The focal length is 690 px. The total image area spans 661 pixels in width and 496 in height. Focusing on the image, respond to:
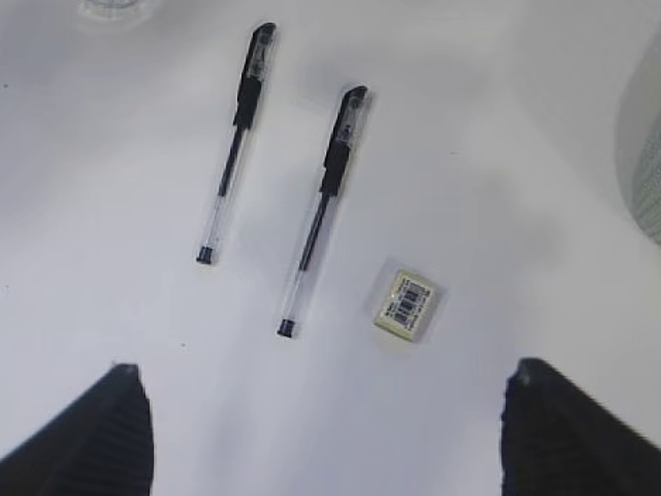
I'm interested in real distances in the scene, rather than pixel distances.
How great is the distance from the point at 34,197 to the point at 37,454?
34.2cm

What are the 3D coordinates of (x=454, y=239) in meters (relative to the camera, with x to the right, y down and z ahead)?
(0.068, -0.005, 0.379)

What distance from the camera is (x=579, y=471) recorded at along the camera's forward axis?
89 mm

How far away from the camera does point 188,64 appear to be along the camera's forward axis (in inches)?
16.39

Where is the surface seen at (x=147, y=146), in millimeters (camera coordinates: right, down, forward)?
(-106, -59, 403)

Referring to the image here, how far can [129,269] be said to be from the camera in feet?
1.260

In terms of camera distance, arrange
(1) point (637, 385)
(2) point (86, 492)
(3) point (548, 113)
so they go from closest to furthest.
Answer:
(2) point (86, 492), (1) point (637, 385), (3) point (548, 113)

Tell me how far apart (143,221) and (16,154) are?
0.089 meters

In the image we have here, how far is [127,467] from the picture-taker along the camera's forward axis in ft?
0.348

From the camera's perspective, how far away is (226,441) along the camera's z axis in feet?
1.171

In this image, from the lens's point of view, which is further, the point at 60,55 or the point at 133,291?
the point at 60,55

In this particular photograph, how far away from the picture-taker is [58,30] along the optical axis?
0.427 m

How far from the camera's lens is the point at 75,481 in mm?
88

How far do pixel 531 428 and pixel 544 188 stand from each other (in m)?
0.300

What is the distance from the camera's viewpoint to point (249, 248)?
38.4 cm

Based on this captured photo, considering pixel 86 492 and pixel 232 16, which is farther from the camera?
pixel 232 16

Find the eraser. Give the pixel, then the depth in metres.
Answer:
(407, 304), 0.360 metres

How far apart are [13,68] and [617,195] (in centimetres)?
36.1
